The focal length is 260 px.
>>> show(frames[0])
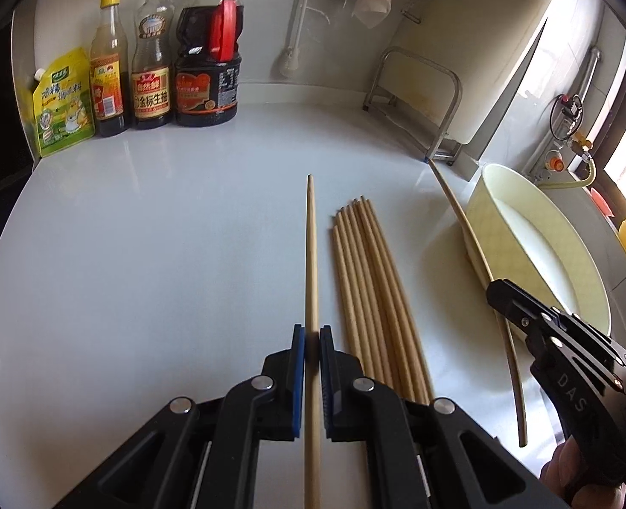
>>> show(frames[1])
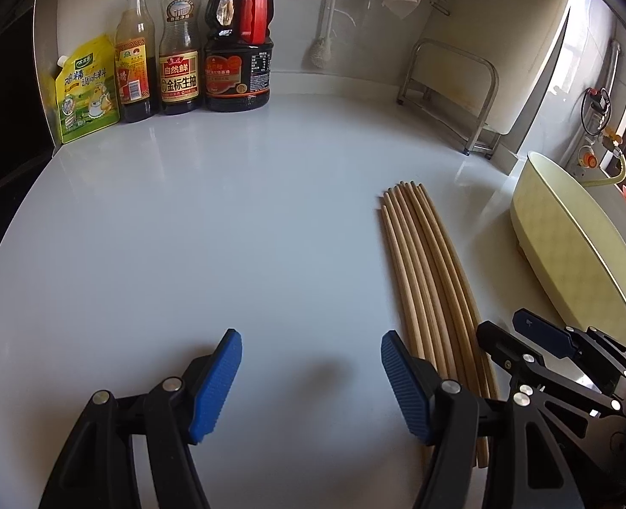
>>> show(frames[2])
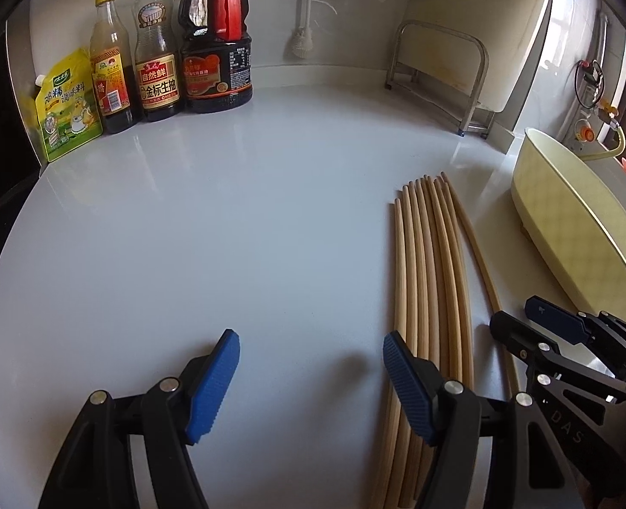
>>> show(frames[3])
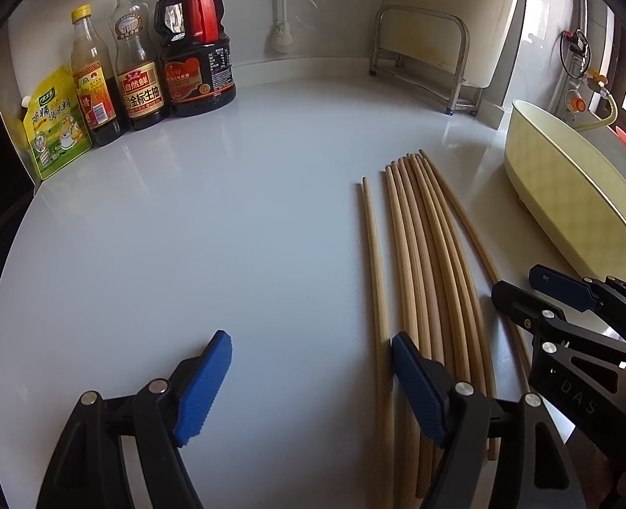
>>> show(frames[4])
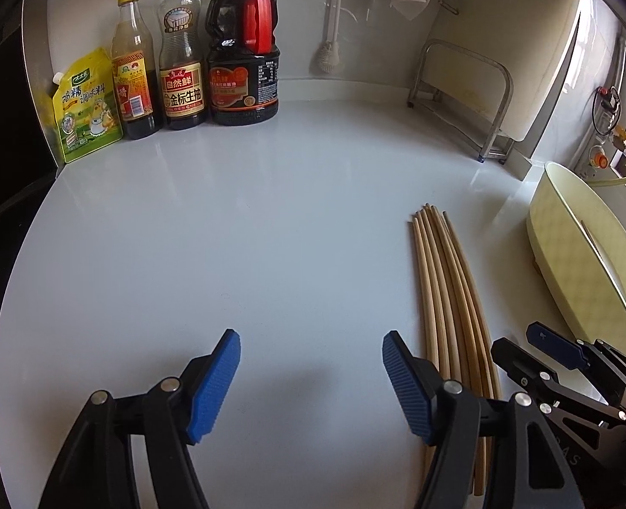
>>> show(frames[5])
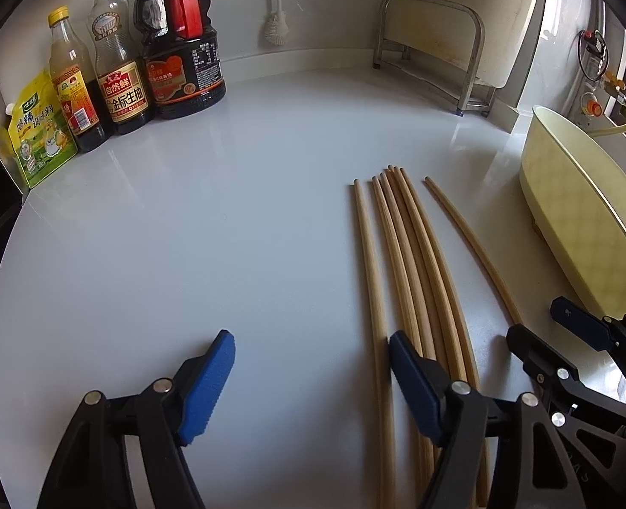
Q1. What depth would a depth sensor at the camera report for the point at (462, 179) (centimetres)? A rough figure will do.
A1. Approx. 20 centimetres.

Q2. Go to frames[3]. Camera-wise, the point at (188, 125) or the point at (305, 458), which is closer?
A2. The point at (305, 458).

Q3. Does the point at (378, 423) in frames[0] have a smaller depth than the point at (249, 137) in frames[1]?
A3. Yes.

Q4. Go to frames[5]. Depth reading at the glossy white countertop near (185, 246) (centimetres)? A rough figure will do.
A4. Approx. 16 centimetres.

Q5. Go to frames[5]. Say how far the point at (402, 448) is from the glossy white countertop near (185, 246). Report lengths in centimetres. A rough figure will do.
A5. Approx. 17 centimetres.

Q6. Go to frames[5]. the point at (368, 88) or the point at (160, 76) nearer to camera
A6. The point at (160, 76).

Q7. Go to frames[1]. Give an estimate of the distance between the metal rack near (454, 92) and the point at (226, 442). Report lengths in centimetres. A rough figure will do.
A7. Approx. 53 centimetres.

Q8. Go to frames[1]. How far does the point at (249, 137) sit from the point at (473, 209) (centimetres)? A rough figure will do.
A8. Approx. 26 centimetres.

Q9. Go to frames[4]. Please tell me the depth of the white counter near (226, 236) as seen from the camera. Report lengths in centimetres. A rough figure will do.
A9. Approx. 19 centimetres.

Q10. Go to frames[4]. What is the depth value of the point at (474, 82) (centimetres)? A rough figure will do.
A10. Approx. 29 centimetres.

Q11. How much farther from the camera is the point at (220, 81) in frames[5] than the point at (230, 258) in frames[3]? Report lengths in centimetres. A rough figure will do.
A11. 12 centimetres.

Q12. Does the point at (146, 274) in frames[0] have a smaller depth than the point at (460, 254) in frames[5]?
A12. No.

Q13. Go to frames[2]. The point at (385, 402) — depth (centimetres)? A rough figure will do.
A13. Approx. 11 centimetres.

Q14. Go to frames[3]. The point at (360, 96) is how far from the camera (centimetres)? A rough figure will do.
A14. Approx. 34 centimetres.

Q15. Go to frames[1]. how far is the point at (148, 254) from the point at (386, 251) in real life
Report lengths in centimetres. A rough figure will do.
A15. Approx. 17 centimetres.

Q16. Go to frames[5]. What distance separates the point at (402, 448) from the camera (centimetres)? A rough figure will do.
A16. Approx. 9 centimetres.

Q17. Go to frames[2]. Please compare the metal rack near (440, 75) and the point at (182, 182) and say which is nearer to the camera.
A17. The point at (182, 182).

